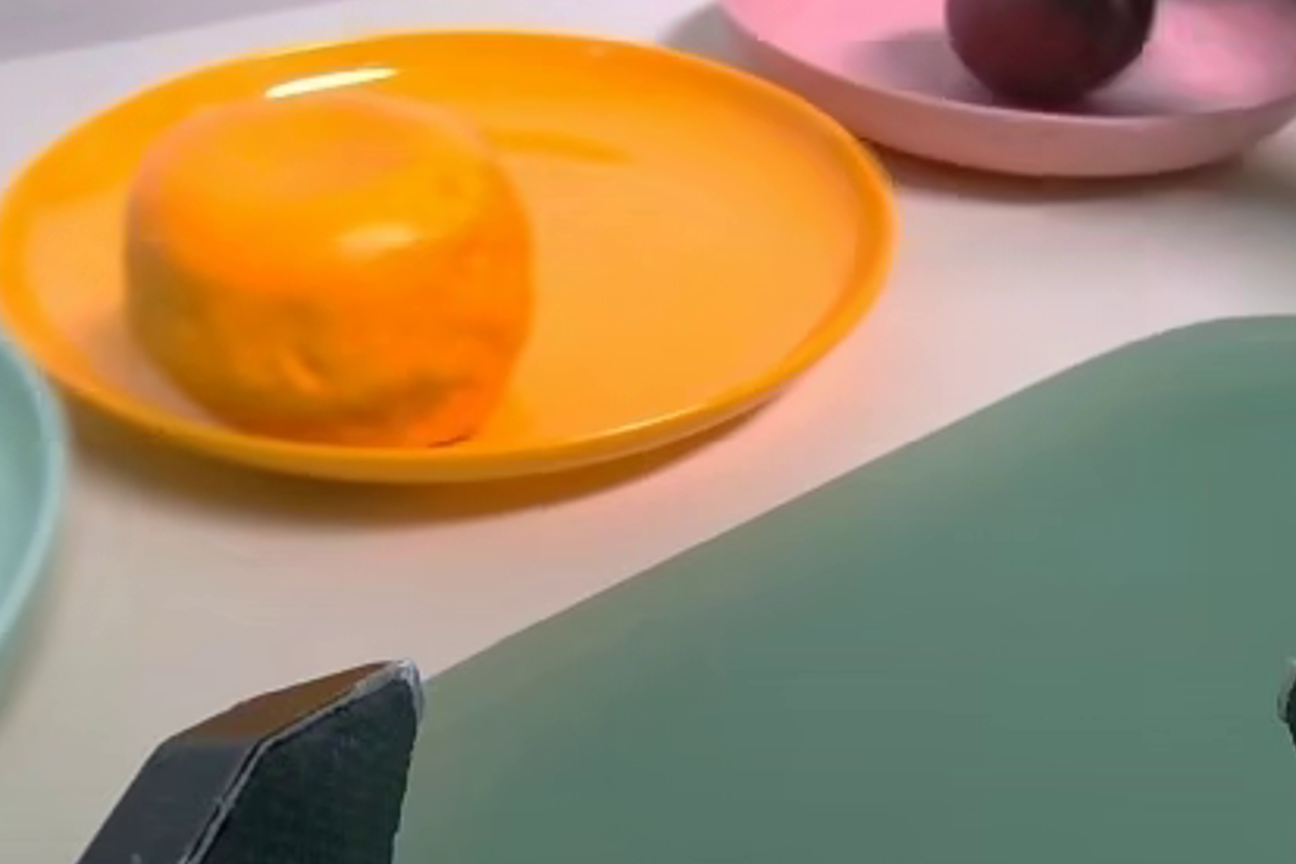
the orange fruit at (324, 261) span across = 7.1 cm.
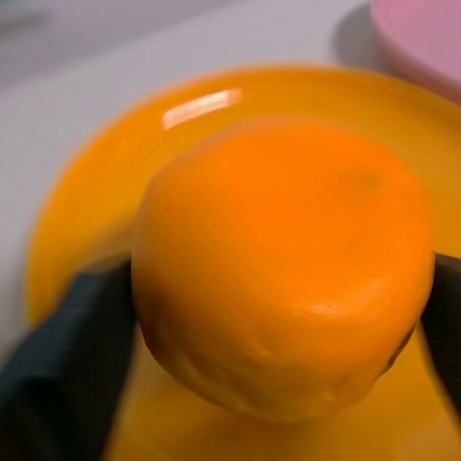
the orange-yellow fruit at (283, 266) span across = 6.0 cm.
